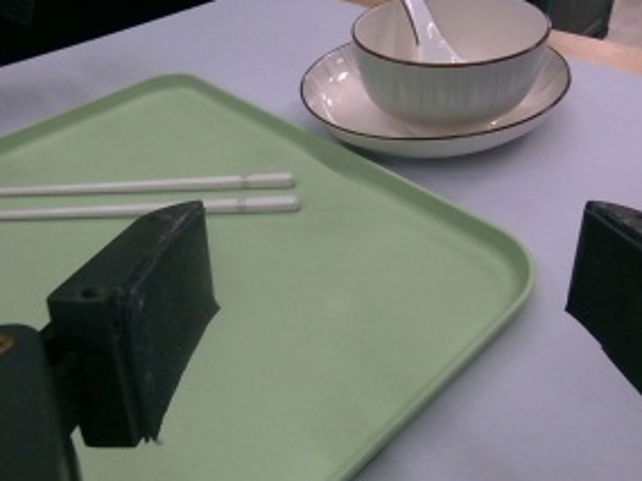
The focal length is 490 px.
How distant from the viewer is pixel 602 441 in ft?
0.528

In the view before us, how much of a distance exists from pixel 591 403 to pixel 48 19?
0.791 metres

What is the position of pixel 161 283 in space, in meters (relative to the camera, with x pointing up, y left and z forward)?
(-0.007, 0.027, 0.086)

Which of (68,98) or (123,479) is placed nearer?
(123,479)

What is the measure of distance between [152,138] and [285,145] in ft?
0.356

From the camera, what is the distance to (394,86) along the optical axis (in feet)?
0.888

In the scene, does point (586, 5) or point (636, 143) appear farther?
point (586, 5)

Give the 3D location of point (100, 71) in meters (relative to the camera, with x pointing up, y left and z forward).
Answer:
(0.169, 0.218, 0.512)

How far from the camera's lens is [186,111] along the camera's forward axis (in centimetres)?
40.6

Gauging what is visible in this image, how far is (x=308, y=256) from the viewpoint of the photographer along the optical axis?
25.7 centimetres

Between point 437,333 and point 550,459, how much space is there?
6.5cm

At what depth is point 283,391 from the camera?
199mm

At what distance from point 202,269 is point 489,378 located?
133mm

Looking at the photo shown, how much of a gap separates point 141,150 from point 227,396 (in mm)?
231

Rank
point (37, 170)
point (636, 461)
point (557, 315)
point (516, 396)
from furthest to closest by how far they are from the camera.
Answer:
1. point (37, 170)
2. point (557, 315)
3. point (516, 396)
4. point (636, 461)

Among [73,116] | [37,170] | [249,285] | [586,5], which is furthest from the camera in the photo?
[586,5]

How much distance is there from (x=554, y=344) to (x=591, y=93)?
235 millimetres

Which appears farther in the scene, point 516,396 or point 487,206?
point 487,206

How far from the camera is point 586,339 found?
193 mm

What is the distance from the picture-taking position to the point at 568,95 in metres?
0.344

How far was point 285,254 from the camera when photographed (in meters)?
0.261

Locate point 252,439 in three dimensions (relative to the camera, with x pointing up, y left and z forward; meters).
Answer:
(-0.075, 0.025, 0.186)

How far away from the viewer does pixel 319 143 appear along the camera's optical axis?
323mm
